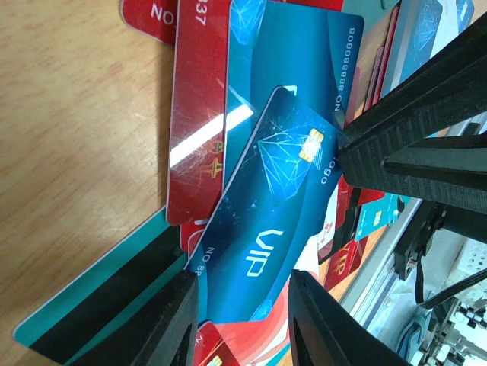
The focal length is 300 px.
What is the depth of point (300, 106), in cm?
9.4
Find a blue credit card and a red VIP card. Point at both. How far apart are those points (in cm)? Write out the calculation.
Blue credit card: pixel (271, 209), depth: about 10.4 cm
Red VIP card: pixel (153, 17), depth: about 6.3 cm
Gap across the image: about 5.4 cm
Depth gap = 10.4 - 6.3 = 4.1 cm
Straight-line distance = sqrt(gap across the image^2 + depth gap^2) = sqrt(5.4^2 + 4.1^2) = 6.8 cm
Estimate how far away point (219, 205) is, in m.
0.09
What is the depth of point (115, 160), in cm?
6.8
